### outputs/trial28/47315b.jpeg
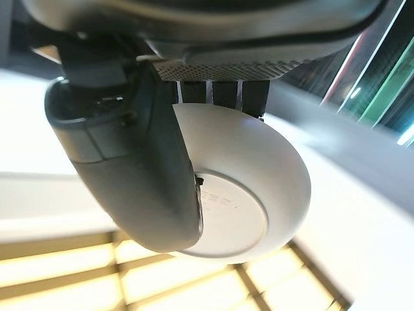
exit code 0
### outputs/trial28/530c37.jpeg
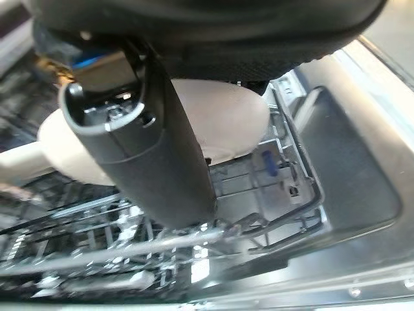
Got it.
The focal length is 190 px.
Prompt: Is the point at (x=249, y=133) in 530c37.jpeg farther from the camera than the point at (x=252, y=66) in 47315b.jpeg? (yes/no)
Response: yes

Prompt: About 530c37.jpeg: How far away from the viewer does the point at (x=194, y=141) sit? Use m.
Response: 0.08 m

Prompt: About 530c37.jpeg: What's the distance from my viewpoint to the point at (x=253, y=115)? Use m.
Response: 0.12 m

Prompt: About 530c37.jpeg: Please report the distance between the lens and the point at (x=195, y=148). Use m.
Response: 0.08 m

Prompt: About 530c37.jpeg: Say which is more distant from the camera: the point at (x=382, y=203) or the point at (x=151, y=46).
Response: the point at (x=382, y=203)

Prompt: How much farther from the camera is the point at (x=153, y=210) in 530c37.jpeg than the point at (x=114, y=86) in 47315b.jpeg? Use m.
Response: 0.03 m

